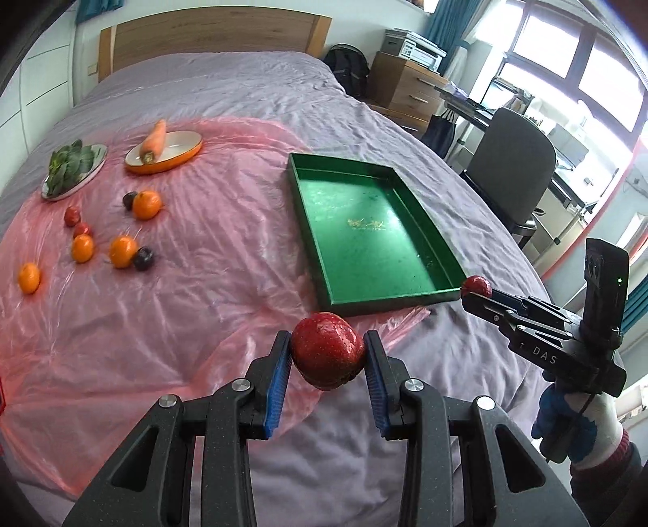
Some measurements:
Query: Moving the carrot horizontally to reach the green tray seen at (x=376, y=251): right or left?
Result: right
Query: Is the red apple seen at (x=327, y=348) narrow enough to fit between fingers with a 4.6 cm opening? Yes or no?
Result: yes
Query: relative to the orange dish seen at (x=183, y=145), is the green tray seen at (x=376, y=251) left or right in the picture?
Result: right
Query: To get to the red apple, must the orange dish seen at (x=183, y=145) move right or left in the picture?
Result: right
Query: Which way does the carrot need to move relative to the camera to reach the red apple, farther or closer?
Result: closer
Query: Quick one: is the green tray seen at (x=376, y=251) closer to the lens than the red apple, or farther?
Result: farther
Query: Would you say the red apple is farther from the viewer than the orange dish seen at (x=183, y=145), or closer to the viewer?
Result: closer
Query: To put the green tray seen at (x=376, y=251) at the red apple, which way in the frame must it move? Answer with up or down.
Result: down
